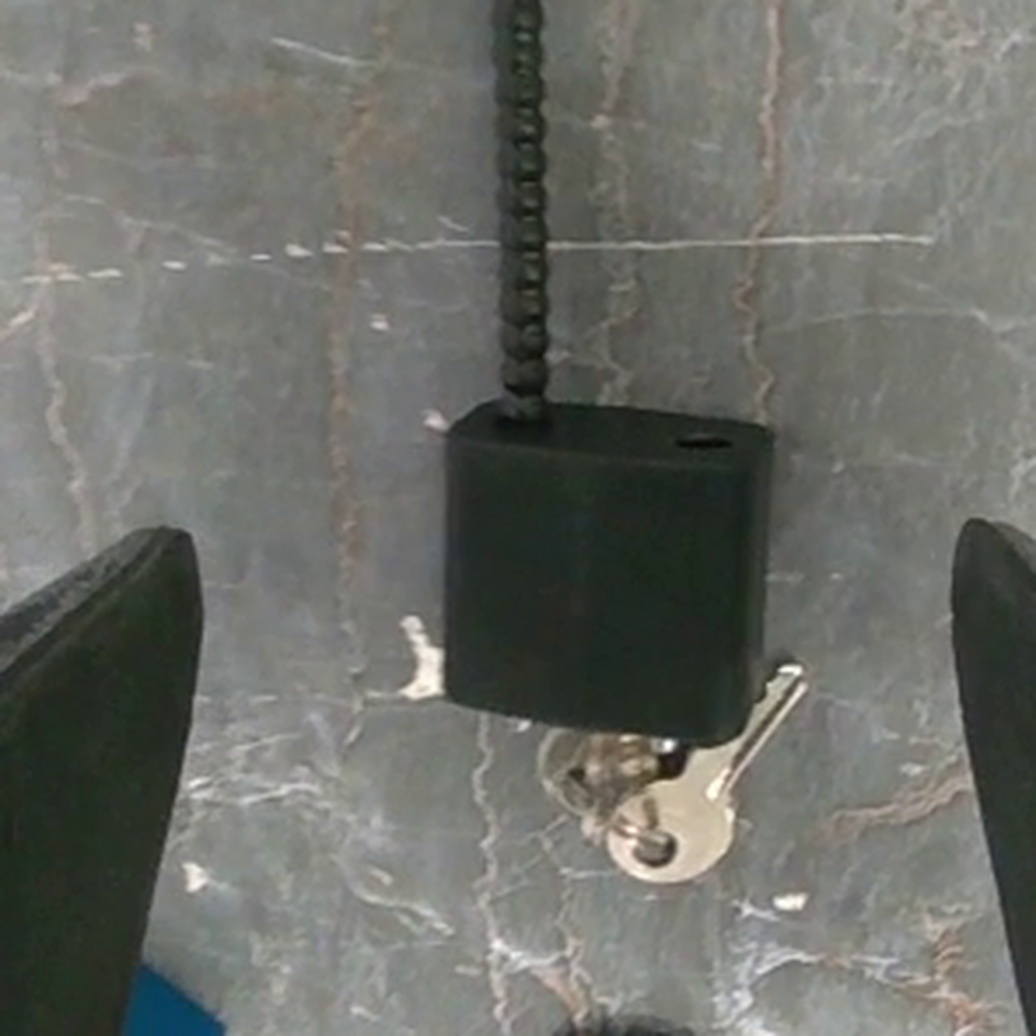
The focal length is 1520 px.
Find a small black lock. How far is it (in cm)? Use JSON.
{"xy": [603, 502], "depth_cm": 15.2}
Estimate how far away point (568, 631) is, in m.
0.156
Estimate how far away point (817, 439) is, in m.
0.166
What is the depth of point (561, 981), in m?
0.190
